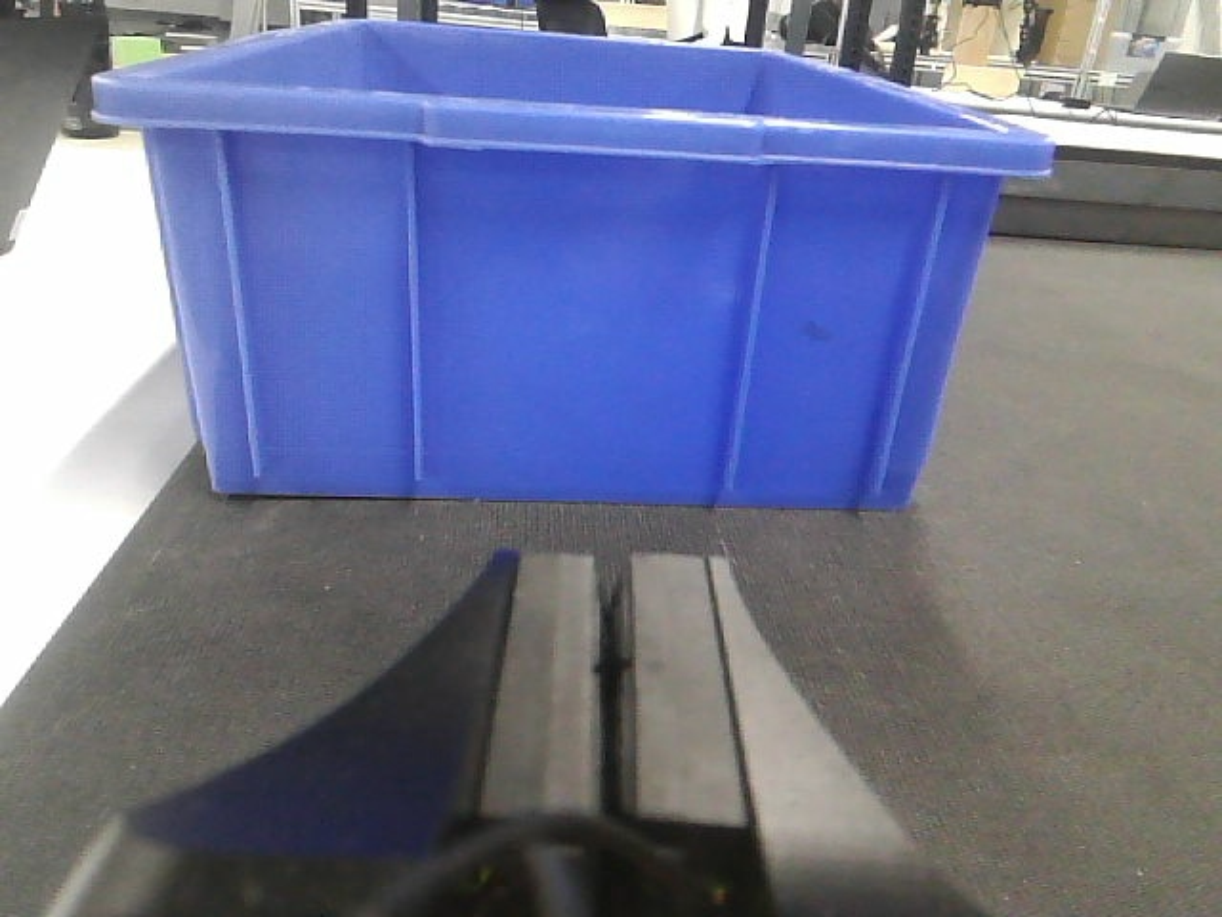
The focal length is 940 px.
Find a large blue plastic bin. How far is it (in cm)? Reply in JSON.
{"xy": [482, 262], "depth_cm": 37.0}
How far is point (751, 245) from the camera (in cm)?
37.3
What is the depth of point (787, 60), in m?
0.671
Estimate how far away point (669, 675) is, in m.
0.095
